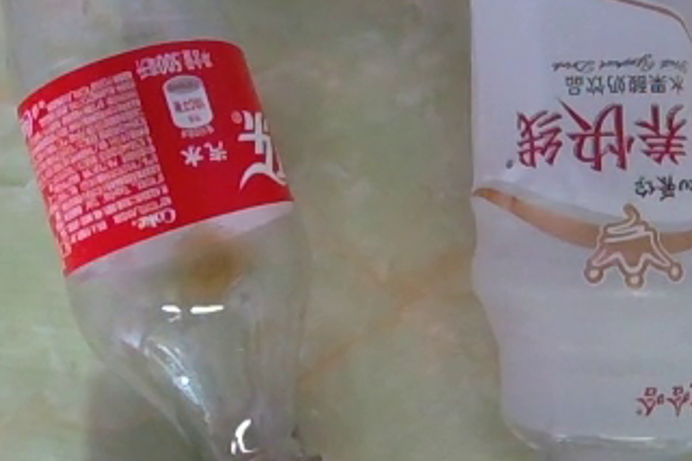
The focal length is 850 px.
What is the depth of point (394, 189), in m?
0.260
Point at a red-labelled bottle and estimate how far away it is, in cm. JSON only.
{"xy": [156, 176], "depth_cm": 20.1}
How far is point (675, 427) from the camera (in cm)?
19.1
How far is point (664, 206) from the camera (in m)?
0.191
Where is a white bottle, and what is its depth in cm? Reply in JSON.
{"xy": [600, 176], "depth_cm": 19.3}
